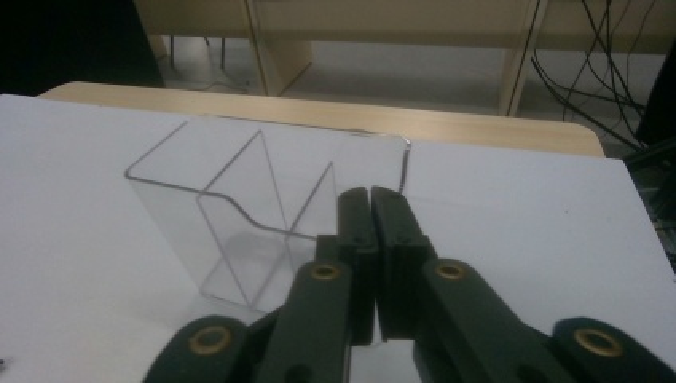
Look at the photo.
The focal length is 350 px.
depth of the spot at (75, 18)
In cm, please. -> Somewhere near 98 centimetres.
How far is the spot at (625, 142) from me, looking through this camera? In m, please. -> 1.41 metres, roughly.
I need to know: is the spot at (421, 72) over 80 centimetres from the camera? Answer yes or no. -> Yes.
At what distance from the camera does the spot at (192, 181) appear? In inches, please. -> Estimated at 8 inches.
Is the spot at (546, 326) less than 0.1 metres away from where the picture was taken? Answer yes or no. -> No.
